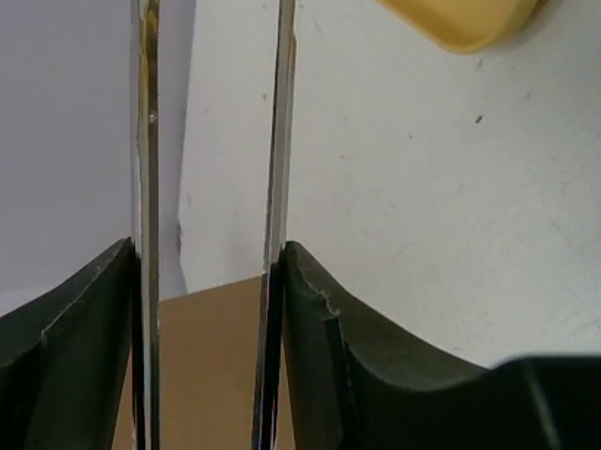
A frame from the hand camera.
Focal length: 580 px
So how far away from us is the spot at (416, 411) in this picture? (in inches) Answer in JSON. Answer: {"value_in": 1.9}
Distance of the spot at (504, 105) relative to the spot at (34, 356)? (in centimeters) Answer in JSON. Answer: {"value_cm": 19.3}
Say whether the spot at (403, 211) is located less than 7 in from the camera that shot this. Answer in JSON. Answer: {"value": false}
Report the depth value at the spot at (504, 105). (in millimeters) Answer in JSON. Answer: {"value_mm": 219}
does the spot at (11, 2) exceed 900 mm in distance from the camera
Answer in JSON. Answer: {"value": false}
